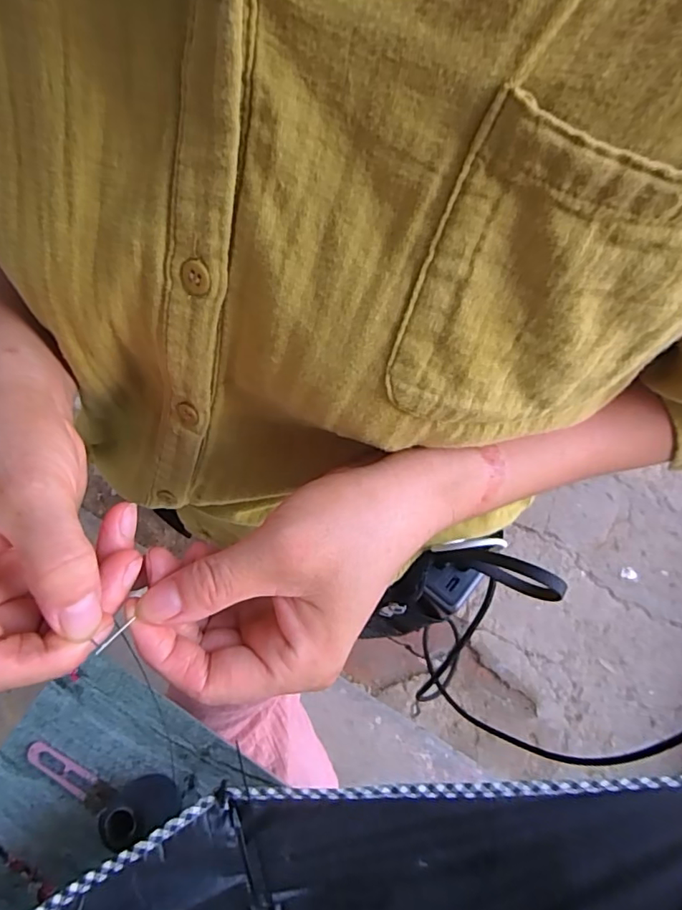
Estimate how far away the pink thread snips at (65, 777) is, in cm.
49.7
